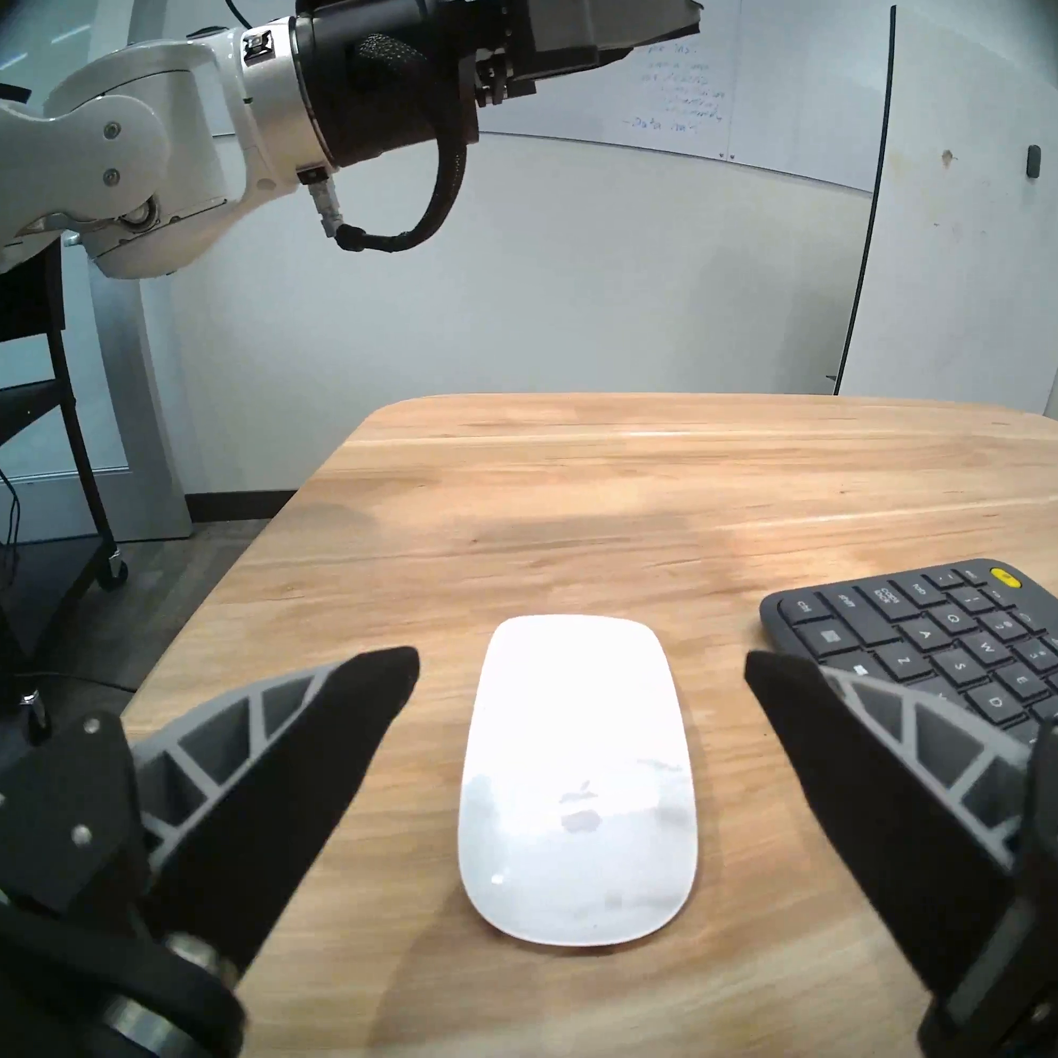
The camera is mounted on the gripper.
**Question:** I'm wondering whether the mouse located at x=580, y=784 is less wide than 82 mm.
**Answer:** yes

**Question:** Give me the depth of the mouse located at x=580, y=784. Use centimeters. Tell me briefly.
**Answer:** The mouse located at x=580, y=784 is at a depth of 12.6 cm.

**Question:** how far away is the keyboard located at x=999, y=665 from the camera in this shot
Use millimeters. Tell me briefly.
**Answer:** From where the picture was taken, the keyboard located at x=999, y=665 is about 163 mm away.

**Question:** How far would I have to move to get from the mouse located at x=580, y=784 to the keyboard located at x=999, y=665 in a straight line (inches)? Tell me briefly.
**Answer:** The distance from the mouse located at x=580, y=784 to the keyboard located at x=999, y=665 is 6.1 in.

